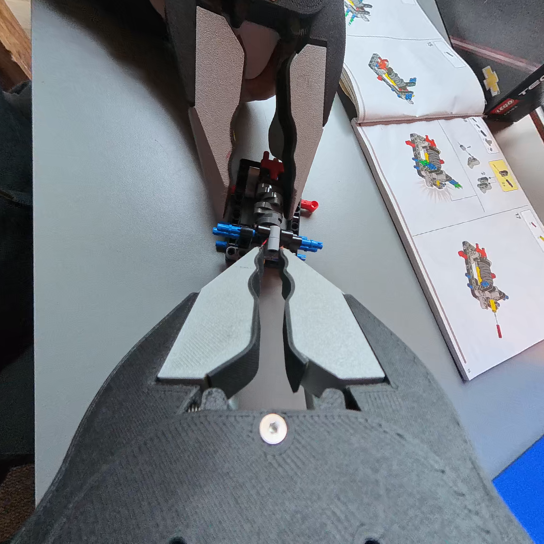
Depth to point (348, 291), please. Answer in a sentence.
In this image, the depth of point (348, 291) is roughly 7.7 inches.
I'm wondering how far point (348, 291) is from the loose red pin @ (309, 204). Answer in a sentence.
In the real scene, the loose red pin @ (309, 204) and point (348, 291) are separated by 3.2 inches, point to point.
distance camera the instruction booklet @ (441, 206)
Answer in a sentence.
The range from the camera to the instruction booklet @ (441, 206) is 9.4 inches.
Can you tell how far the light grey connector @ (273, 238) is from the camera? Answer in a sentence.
The light grey connector @ (273, 238) is at a depth of 5.6 inches.
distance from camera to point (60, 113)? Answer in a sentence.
The distance between the lens and point (60, 113) is 6.9 inches.
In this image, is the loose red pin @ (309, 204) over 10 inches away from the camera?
no
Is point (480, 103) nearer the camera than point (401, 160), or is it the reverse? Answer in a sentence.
Between point (480, 103) and point (401, 160), the one more in the foreground is point (401, 160).
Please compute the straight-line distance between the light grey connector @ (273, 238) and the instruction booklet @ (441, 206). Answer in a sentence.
The direct distance between the light grey connector @ (273, 238) and the instruction booklet @ (441, 206) works out to 8.1 inches.
